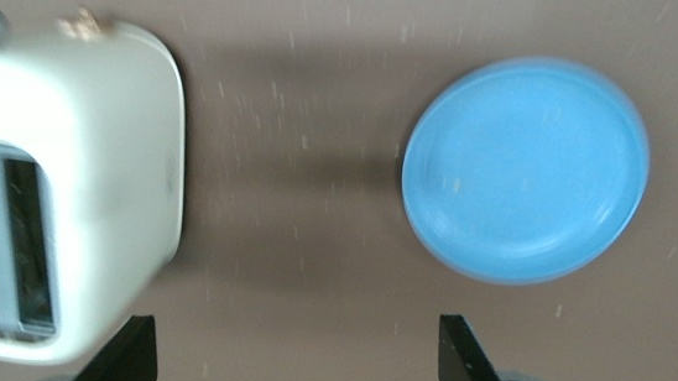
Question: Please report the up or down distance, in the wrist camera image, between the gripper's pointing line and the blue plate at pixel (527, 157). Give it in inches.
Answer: Up by 1.1 in

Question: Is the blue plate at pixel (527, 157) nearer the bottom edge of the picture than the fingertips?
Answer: No

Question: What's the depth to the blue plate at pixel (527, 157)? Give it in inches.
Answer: About 16.5 in

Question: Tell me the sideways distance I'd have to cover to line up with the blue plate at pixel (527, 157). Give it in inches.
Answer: Right by 7.2 in

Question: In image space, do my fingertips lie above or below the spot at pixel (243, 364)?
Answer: Above

